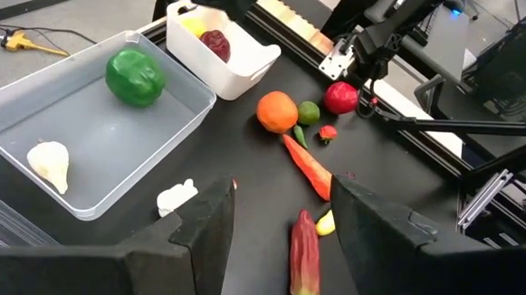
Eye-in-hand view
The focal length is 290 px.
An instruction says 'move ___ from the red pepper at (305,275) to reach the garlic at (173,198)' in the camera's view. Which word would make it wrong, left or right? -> right
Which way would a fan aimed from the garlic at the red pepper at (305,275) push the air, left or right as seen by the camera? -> right
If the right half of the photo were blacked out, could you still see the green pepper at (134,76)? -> yes
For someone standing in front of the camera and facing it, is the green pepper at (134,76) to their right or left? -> right
